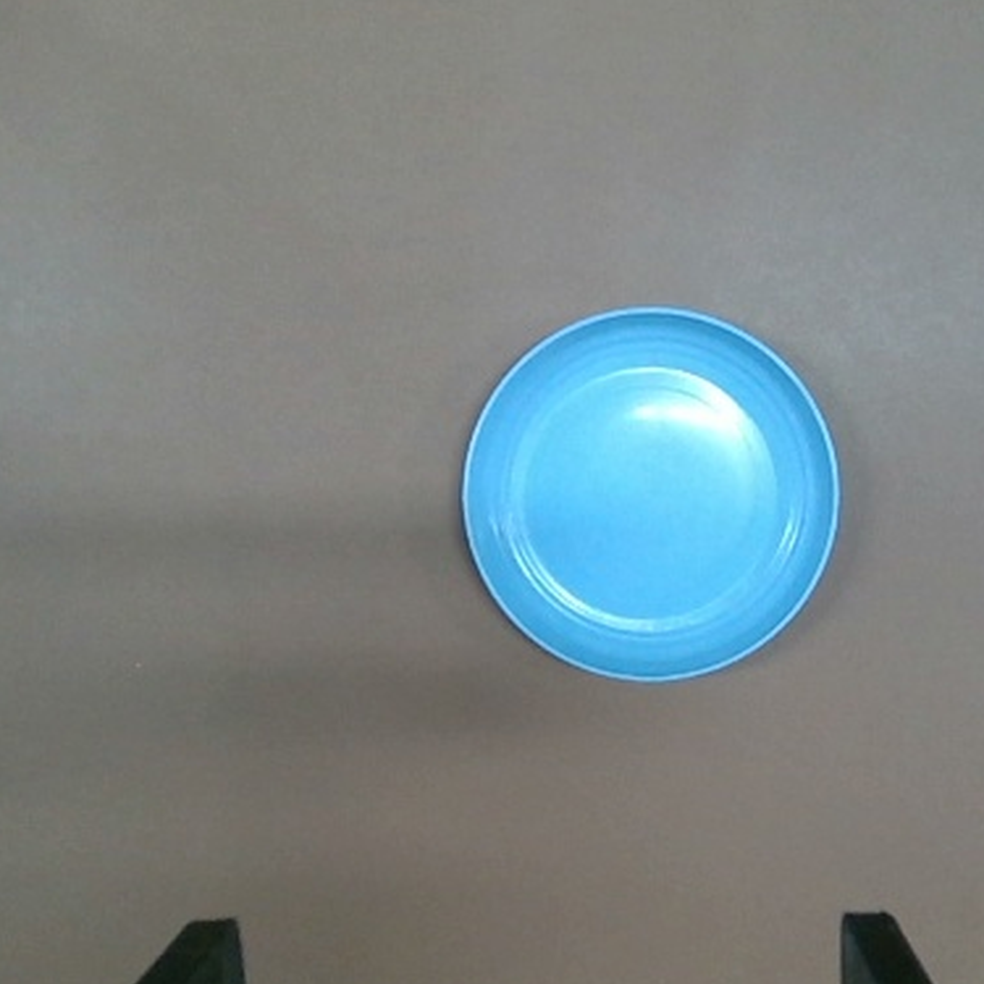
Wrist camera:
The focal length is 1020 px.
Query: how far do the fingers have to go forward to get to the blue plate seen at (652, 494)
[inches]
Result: 15.6 in along the approach axis.
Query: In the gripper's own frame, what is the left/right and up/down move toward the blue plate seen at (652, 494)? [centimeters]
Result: It's 3.6 cm to the right and 5.0 cm up.
